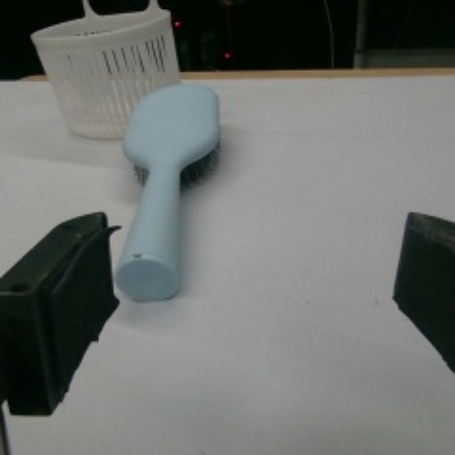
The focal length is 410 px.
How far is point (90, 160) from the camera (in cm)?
36.1
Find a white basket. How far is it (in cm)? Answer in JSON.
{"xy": [109, 54], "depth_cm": 34.0}
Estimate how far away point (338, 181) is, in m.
0.275
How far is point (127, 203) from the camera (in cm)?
29.1
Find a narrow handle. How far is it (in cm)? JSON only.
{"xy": [146, 270], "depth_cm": 19.2}
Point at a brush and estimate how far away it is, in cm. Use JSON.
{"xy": [169, 145], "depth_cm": 27.9}
